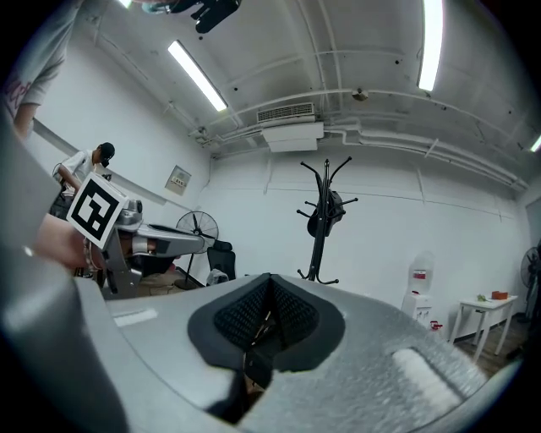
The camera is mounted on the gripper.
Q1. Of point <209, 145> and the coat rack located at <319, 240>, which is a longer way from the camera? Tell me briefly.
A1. Point <209, 145> lies farther out.

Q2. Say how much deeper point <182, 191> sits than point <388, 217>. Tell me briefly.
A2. 1.06 m.

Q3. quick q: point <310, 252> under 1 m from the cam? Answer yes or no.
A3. no

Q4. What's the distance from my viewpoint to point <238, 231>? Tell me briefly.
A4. 2.10 m, roughly.

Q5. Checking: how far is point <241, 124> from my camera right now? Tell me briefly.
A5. Maybe 2.03 m.

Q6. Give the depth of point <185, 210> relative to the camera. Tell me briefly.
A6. 2.52 m, roughly.

